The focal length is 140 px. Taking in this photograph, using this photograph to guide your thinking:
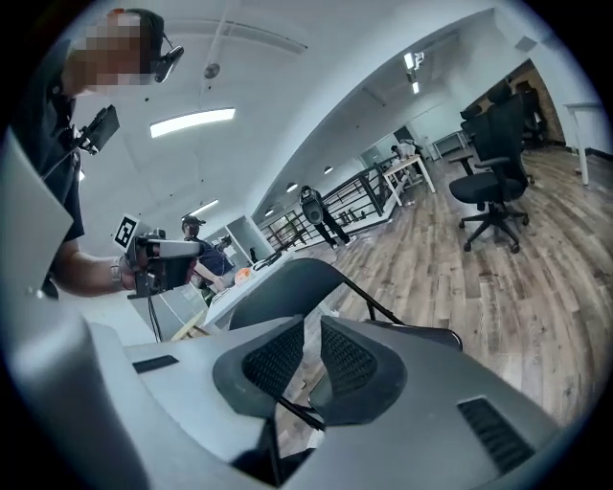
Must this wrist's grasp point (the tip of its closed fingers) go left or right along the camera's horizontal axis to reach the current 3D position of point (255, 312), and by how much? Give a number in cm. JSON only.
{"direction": "left", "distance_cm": 16.4}

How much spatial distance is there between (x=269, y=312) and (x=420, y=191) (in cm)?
362.2

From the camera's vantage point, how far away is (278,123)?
2.572 meters

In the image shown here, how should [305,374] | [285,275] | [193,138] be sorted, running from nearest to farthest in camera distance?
[285,275] → [305,374] → [193,138]

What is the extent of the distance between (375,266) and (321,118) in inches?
100.27

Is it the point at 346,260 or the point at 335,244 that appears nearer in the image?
the point at 346,260

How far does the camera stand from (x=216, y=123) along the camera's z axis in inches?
84.04

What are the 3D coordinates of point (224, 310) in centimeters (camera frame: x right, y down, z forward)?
(-38.7, 30.0, 57.4)

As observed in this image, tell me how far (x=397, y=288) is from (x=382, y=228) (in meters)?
1.490

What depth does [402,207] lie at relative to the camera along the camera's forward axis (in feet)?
8.243

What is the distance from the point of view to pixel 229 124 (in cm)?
235.0

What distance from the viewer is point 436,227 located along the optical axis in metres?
1.333

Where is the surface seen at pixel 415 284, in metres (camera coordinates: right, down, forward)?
(0.833, 0.310, 0.961)

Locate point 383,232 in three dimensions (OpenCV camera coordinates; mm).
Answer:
(1193, -211, 2150)

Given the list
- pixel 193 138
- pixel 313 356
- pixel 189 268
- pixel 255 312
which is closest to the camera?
pixel 189 268

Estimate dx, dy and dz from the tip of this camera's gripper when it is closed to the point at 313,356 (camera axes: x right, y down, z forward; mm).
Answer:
(44, 812, 851)

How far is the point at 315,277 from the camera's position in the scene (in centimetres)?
50.4

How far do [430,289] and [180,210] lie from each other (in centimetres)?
607.8

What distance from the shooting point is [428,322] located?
0.651 meters

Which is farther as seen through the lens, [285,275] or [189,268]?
[285,275]

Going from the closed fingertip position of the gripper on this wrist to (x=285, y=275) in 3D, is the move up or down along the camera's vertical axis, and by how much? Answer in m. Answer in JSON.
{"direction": "down", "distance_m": 0.051}

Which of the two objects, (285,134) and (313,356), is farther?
(285,134)

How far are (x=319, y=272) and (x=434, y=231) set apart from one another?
5.231 ft

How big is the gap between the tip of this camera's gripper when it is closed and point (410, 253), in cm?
160.1

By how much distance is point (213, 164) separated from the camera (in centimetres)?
323.6

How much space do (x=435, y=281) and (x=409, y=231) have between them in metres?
1.020

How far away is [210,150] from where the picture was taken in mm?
2720
